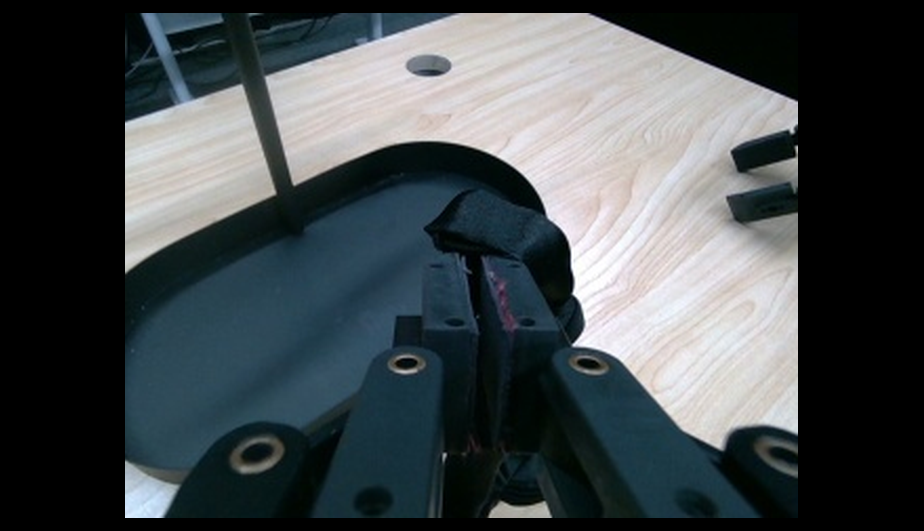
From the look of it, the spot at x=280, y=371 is twenty-five centimetres from the camera.
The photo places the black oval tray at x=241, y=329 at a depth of twenty-seven centimetres.
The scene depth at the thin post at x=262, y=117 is twenty-four centimetres.
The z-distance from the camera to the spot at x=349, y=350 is twenty-six centimetres.
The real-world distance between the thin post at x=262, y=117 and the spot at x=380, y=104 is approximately twenty-one centimetres.
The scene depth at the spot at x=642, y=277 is thirty-two centimetres.
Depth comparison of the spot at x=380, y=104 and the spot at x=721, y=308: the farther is the spot at x=380, y=104.
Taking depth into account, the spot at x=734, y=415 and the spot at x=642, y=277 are ten centimetres apart.
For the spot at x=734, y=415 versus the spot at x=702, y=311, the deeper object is the spot at x=702, y=311.
